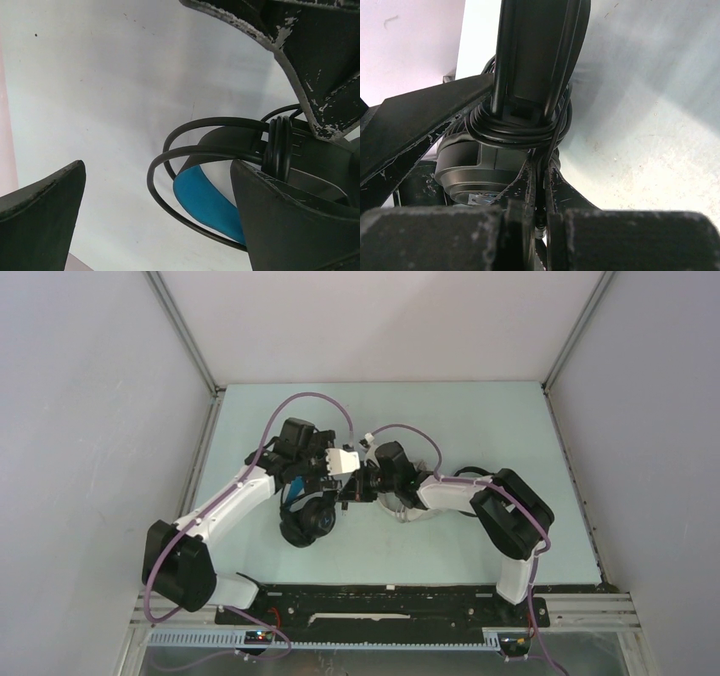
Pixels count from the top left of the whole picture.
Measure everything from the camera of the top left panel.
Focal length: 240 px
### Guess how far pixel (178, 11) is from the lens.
25.8 cm

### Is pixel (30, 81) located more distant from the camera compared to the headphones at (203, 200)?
yes

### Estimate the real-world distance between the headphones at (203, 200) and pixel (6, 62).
43.6 cm

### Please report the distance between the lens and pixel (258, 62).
23.8 cm

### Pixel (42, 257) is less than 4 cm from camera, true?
no

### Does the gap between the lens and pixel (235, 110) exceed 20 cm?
yes

